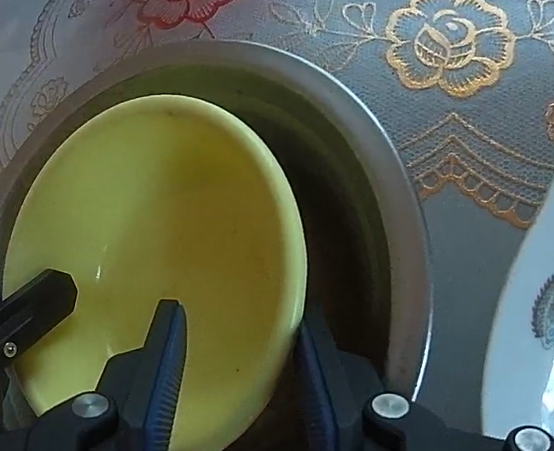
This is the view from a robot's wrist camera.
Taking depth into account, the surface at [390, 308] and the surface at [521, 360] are 36 millimeters apart.
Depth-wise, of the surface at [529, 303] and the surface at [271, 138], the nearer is the surface at [529, 303].
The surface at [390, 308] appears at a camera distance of 110 millimeters.
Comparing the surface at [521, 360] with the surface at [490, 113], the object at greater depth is the surface at [490, 113].
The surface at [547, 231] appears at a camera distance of 106 millimeters.
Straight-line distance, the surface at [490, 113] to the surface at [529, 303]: 87 millimeters.
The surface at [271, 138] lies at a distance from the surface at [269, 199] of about 38 millimeters.
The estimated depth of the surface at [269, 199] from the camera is 121 millimeters.
